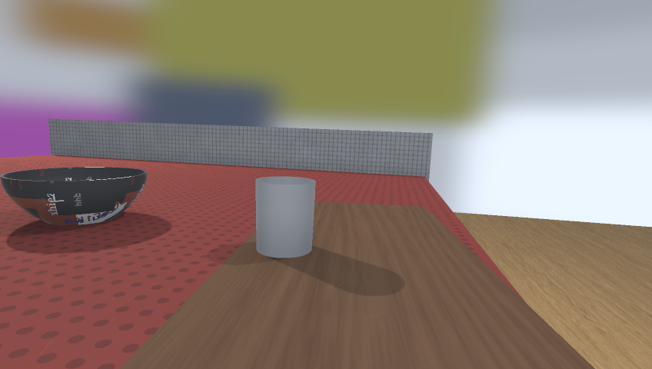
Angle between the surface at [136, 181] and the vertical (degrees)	9
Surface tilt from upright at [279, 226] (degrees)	1
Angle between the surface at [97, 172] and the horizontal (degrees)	81
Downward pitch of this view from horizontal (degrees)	8
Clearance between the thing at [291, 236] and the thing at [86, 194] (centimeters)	15
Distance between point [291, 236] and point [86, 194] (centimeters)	21
